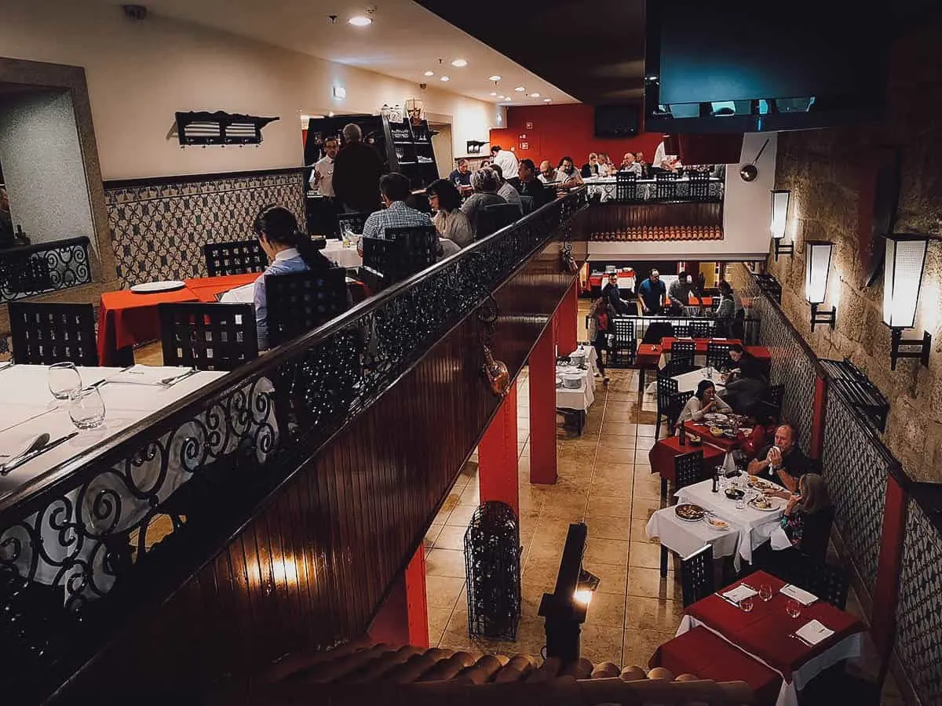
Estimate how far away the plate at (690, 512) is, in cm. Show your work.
Edges: (674, 511), (706, 513)
True size ≈ 33.8 cm
Size in the image = sqrt((706 - 674)^2 + (513 - 511)^2) = 32 px
Focal length ≈ 730 px
Depth = focal length * true size / size in the image = 730 * 33.8 / 32 = 771.1 cm
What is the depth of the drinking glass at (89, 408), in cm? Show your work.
Edges: (88, 387), (88, 429)
True size ≈ 14.5 cm
Size in the image = 429 - 387 = 42 px
Depth = focal length * true size / size in the image = 730 * 14.5 / 42 = 252.0 cm
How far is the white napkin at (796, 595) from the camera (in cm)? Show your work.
Edges: (782, 587), (814, 602)
True size ≈ 29.4 cm
Size in the image = sqrt((814 - 782)^2 + (602 - 587)^2) = 35 px
Depth = focal length * true size / size in the image = 730 * 29.4 / 35 = 613.2 cm
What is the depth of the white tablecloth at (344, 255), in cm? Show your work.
Edges: (321, 252), (358, 252)
True size ≈ 34.1 cm
Size in the image = 358 - 321 = 37 px
Depth = focal length * true size / size in the image = 730 * 34.1 / 37 = 672.8 cm
